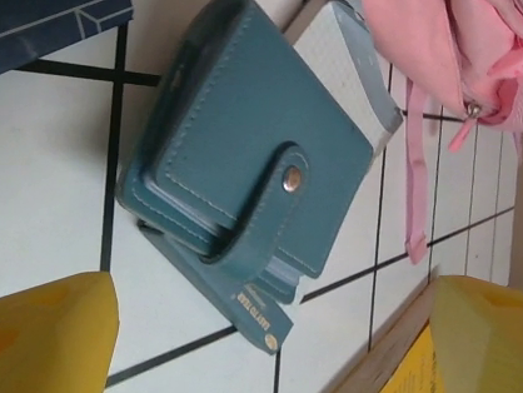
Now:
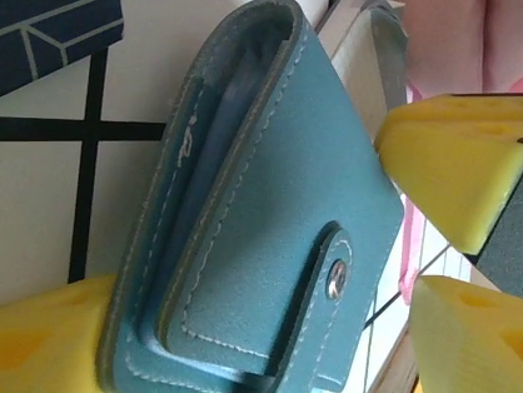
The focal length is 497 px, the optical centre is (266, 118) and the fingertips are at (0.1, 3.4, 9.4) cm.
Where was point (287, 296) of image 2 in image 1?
[251, 182]
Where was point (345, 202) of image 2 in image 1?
[303, 129]
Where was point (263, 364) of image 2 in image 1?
[231, 222]
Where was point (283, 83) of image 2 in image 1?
[235, 40]
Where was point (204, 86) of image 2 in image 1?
[190, 46]
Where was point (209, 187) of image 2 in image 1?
[185, 100]
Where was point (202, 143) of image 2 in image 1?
[186, 79]
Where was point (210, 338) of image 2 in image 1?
[187, 188]
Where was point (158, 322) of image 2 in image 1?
[151, 170]
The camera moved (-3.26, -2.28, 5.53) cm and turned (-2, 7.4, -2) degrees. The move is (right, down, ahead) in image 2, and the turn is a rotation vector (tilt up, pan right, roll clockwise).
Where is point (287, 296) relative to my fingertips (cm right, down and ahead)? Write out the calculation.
Same point in image 1: (251, 182)
Lens distortion: small
Corrected for the turn = (251, 182) rotated by (2, -7.4, 2) degrees = (184, 163)
Disparity in y = 163 - 296 = -133 px
Pixels from centre = 163 - 118 = 45 px
Depth = (focal length * move down - pixels from centre * move ahead) / disparity = (497 * (-2.28) - 45 * 5.53) / (-133) = (-1133.16 - 248.85) / (-133) = -1382.01 / (-133) = 10.4 cm
Right of the camera = (x - centre x) * depth / focal length = (287 - 266) * 10.4 / 497 = 0.4 cm
Down from the camera = (y - centre y) * depth / focal length = (296 - 118) * 10.4 / 497 = 3.7 cm
From the fingertips = (right, down, depth) - fingertips = (0.4, 3.7, 10.4) - (0.1, 3.4, 9.4) = (0.3, 0.3, 1.0) cm
Would closing now pinch that exact spot? maybe
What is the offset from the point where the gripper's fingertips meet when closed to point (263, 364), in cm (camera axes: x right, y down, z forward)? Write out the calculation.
Same point in image 1: (231, 222)
Lens distortion: small
Corrected for the turn = (231, 222) rotated by (2, -7.4, 2) degrees = (163, 203)
Disparity in y = 203 - 364 = -161 px
Pixels from centre = 203 - 118 = 85 px
Depth = (focal length * move down - pixels from centre * move ahead) / disparity = (497 * (-2.28) - 85 * 5.53) / (-161) = (-1133.16 - 470.05) / (-161) = -1603.21 / (-161) = 10.0 cm
Right of the camera = (x - centre x) * depth / focal length = (263 - 266) * 10.0 / 497 = -0.1 cm
Down from the camera = (y - centre y) * depth / focal length = (364 - 118) * 10.0 / 497 = 4.9 cm
From the fingertips = (right, down, depth) - fingertips = (-0.1, 4.9, 10.0) - (0.1, 3.4, 9.4) = (-0.2, 1.5, 0.6) cm
Would closing now pinch that exact spot? maybe
